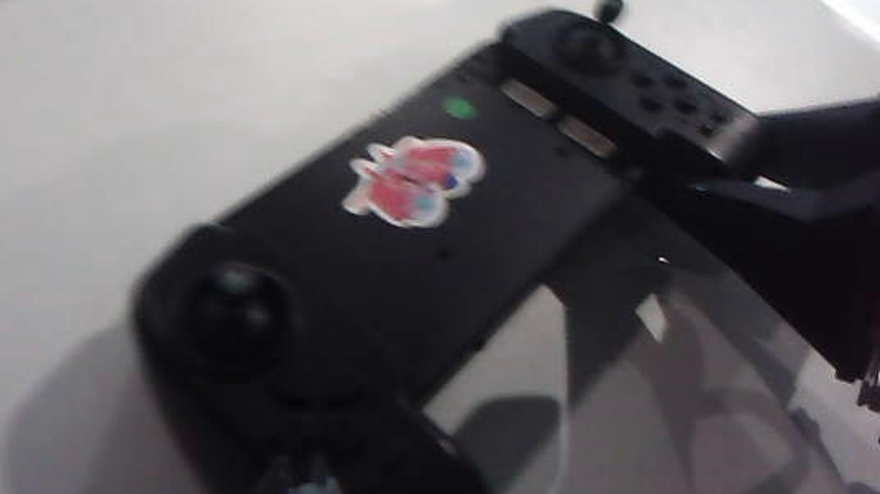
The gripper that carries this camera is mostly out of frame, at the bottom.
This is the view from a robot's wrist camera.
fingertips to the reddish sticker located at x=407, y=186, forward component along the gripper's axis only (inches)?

It's 5.6 inches.

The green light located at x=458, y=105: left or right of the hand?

Looks like right.

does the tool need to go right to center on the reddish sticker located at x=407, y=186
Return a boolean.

True

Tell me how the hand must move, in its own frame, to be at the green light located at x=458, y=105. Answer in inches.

Go 1.5 inches right, 0.9 inches down and 7.1 inches forward.

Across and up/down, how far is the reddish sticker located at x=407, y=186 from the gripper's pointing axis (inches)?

You'd move 0.8 inches right and 1.3 inches down.

